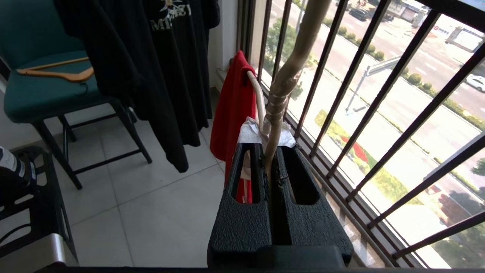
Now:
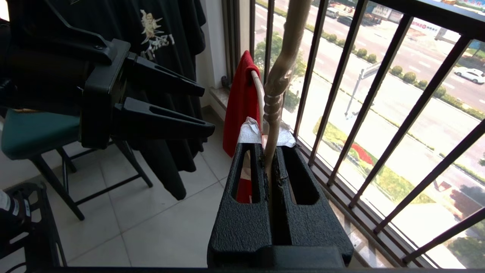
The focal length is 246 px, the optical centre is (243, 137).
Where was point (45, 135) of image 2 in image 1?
[49, 101]
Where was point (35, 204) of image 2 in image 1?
[40, 168]
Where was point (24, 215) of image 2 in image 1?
[30, 177]
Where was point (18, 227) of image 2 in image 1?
[23, 188]
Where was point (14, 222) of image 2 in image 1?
[20, 183]
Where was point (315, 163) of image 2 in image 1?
[317, 155]
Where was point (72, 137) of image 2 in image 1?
[76, 106]
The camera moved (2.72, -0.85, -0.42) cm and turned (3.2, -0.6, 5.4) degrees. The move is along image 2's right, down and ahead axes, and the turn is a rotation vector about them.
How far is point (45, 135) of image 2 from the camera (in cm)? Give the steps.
Match in image 1: (49, 101)
Lens distortion: small
With the camera's turn undone = (49, 101) rotated by (-3.2, 0.6, -5.4) degrees = (52, 133)
Disparity in x = 52 − 45 = 7 px, too small to triangulate
Estimated depth ≈ 87.0 cm
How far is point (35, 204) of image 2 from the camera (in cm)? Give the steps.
Match in image 1: (40, 168)
Lens distortion: small
With the camera's turn undone = (40, 168) rotated by (-3.2, 0.6, -5.4) degrees = (47, 201)
Disparity in x = 47 − 35 = 12 px
Pixels from centre = 47 − 243 = -196 px
Depth = (focal length × move right − pixels from centre × move ahead) / disparity = (246 × 2.72 − (-196) × (-0.42)) / 12 = (669.12 − 82.32) / 12 = 586.8 / 12 = 48.9 cm
